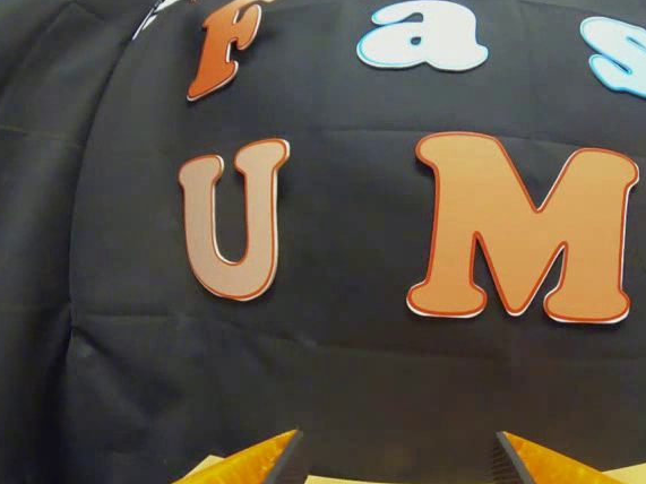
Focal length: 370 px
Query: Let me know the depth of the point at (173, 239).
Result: About 751 millimeters from the camera.
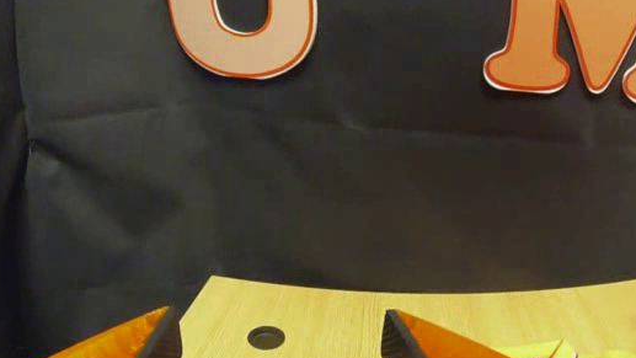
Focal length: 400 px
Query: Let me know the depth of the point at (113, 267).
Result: About 695 millimeters from the camera.
